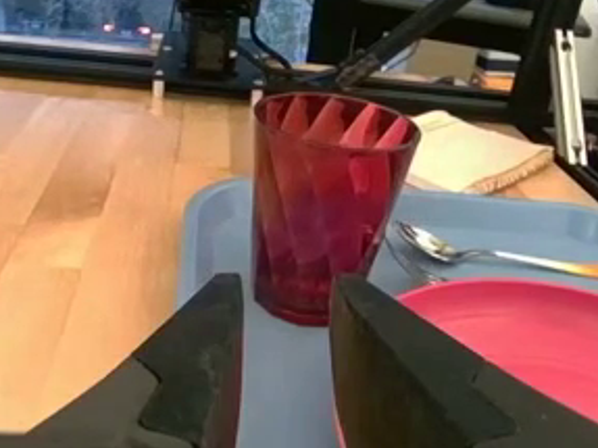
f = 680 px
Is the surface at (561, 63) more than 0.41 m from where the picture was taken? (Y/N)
Y
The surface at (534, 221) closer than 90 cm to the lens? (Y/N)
Y
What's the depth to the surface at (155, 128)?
It's 62.7 cm away.
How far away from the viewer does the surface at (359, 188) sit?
About 34.5 cm from the camera.
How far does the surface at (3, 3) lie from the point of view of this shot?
Close to 311.7 cm.
